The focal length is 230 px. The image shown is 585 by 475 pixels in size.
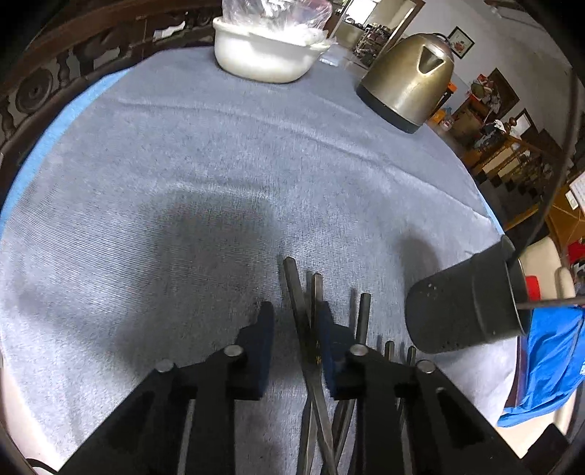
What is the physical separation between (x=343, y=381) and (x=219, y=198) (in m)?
0.138

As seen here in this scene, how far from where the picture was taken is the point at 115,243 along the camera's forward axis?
0.112m

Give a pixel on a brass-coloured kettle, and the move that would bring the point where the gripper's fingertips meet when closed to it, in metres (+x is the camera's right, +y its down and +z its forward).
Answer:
(406,80), offset (0.198, -0.328, 0.136)

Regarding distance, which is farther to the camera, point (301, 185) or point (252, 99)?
point (252, 99)

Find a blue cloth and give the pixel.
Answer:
[548,358]

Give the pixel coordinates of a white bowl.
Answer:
(263, 55)

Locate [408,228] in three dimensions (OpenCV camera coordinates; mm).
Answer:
(127, -24, 219)

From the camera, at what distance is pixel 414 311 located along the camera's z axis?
16.3 cm

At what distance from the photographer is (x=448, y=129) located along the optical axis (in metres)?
2.990

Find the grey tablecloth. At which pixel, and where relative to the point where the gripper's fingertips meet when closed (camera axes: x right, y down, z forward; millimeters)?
(183, 164), offset (-86, -102, 23)

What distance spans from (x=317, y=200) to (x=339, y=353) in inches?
5.28

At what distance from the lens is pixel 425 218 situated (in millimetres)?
242

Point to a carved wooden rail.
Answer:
[37,84]

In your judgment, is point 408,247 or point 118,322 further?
point 408,247

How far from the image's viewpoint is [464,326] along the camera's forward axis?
11.7 centimetres

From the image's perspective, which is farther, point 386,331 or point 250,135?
point 250,135

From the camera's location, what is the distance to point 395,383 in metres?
0.063

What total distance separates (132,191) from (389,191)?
25.2cm

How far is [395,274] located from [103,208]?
0.795ft

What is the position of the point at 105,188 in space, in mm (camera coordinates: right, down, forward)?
(-141, -47, 121)

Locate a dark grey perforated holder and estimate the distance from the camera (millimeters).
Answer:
[468,303], 114 millimeters

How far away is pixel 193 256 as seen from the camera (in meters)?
0.130

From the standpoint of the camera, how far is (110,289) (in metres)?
0.101
